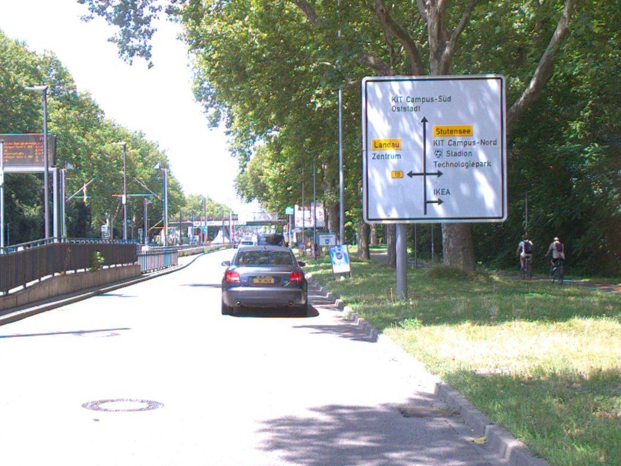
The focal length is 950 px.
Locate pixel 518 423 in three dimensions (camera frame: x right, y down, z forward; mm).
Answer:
(1638, 1432, 7560)

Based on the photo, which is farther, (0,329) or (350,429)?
(0,329)

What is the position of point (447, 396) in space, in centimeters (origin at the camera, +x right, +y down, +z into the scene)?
(137, 156, 955)

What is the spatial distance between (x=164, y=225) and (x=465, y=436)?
67.0 meters

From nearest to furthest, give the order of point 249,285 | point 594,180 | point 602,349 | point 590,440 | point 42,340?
point 590,440 < point 602,349 < point 42,340 < point 249,285 < point 594,180

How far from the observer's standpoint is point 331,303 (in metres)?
24.7

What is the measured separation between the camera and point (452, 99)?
22019mm

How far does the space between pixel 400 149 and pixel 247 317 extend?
535cm

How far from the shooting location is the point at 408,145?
22.0 metres

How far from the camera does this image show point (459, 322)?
15.4m

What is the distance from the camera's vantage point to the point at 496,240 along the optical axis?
64660 mm

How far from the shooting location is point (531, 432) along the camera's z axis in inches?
281

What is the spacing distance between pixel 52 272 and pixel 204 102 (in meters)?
53.2

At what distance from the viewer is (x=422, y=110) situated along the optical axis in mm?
22011

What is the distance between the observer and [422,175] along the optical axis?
22013 mm

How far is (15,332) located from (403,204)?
9587mm

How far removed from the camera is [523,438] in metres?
7.16

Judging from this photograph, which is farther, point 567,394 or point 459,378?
point 459,378

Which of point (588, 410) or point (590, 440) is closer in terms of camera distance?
point (590, 440)

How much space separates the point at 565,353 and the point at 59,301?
46.2 ft

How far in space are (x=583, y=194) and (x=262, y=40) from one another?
1705cm

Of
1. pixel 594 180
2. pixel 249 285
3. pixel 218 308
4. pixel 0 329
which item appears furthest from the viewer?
pixel 594 180

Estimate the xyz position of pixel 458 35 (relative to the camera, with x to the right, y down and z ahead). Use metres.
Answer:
(4.38, -5.57, 28.35)
